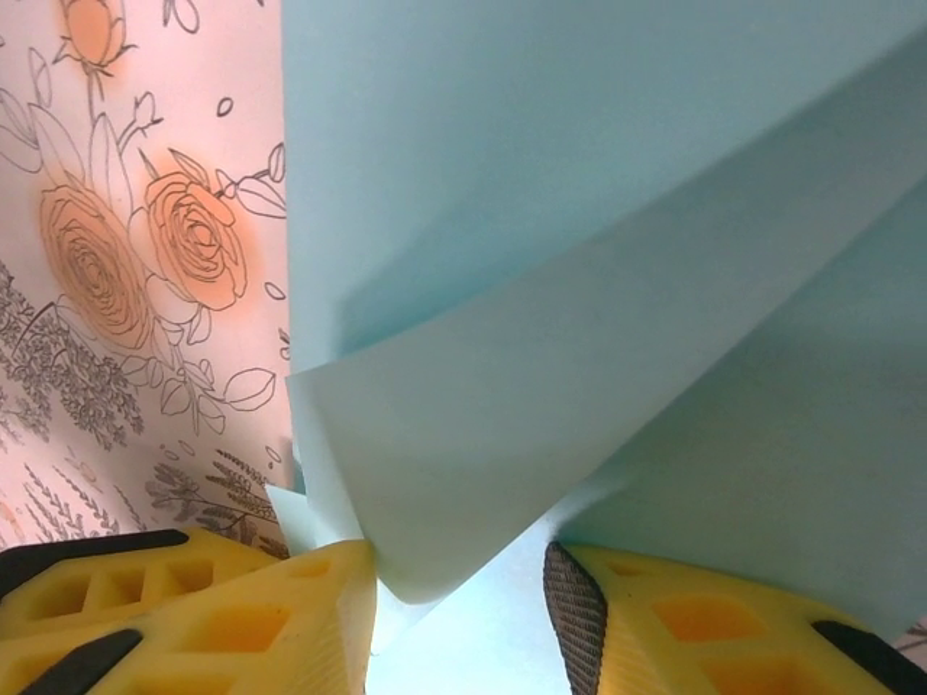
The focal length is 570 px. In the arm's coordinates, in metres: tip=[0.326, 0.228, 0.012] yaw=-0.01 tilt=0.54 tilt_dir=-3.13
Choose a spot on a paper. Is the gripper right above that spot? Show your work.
Paper: at (461, 426)
Where the gripper would land: (476, 561)
Gap right in the image ≈ -0.002 m
Gap up in the image ≈ 0.026 m
Image right, in the arm's axes = (cos(yaw), sin(yaw)) = (cos(-0.01), sin(-0.01)) = (1.000, -0.010)
Image up, in the arm's axes = (-sin(yaw), cos(yaw)) = (0.010, 1.000)
Move = gap right * image right + gap up * image up = -0.002 * (1.000, -0.010) + 0.026 * (0.010, 1.000) = (-0.002, 0.026) m
New position = tip + move = (0.326, 0.228) + (-0.002, 0.026) = (0.324, 0.254) m
Length of the move = sqrt((-0.002)^2 + 0.026^2) = 0.026 m
Lined up (within 0.02 m)? 0.026 >= 0.02, so no
